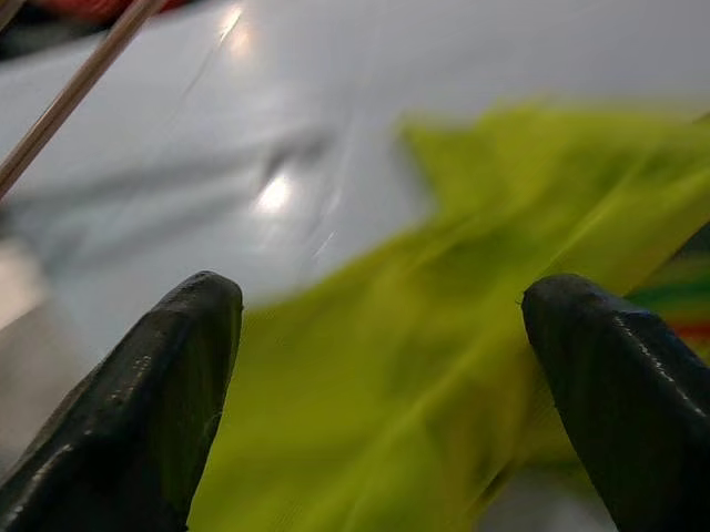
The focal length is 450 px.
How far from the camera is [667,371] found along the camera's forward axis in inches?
2.47

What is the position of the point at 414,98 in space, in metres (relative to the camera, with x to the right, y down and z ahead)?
(0.037, -0.112, 0.301)

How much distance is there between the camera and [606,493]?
75 mm

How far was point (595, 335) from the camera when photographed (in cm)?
7.6

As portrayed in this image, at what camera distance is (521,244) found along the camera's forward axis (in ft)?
0.596

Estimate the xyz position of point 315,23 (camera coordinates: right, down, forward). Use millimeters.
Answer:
(-34, -186, 343)

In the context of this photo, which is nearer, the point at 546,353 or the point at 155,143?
the point at 546,353

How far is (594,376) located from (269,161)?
22.4cm

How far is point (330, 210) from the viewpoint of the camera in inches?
9.69

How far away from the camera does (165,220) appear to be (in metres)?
0.236

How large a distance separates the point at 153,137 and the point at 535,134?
0.219m

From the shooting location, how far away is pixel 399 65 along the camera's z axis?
12.63 inches

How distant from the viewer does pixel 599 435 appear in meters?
0.076

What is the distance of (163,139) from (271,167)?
0.225 ft

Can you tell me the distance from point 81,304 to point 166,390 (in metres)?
0.177

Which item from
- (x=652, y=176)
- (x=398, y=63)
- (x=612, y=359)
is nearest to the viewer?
(x=612, y=359)

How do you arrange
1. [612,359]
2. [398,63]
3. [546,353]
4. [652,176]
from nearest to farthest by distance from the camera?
[612,359] < [546,353] < [652,176] < [398,63]

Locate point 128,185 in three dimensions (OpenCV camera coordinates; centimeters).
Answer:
(-12.9, -4.3, 24.5)

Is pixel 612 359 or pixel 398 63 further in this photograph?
pixel 398 63

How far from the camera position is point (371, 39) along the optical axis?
33.7 centimetres

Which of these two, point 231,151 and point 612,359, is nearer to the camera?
point 612,359

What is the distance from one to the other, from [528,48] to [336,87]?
0.162 meters

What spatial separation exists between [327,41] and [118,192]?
0.621 ft
